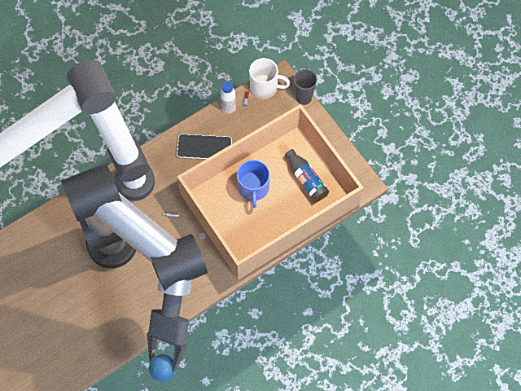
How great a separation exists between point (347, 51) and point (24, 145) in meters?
1.835

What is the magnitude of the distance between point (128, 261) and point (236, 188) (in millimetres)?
363

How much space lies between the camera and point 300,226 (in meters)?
2.623

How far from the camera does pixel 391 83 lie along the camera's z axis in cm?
380.0

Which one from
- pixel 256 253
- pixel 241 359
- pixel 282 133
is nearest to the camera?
pixel 256 253

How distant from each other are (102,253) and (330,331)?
41.14 inches

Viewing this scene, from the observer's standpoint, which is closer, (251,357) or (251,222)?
(251,222)

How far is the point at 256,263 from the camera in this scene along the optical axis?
8.734 ft

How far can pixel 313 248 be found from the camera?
354.5 cm

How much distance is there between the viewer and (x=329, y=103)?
3.766 m

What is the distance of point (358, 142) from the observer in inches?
145.86

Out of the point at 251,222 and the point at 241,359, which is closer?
the point at 251,222

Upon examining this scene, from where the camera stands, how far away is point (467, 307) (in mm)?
3463

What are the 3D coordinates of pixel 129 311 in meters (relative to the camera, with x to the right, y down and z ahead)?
(-0.350, 0.309, 2.657)

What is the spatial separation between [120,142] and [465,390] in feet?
5.130

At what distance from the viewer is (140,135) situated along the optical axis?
146.15 inches

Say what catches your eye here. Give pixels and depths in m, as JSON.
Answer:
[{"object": "bottle", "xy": [307, 177], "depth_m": 2.748}, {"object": "phone", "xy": [201, 146], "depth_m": 2.835}]

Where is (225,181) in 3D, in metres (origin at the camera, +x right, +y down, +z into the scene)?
(-0.099, -0.040, 2.799)
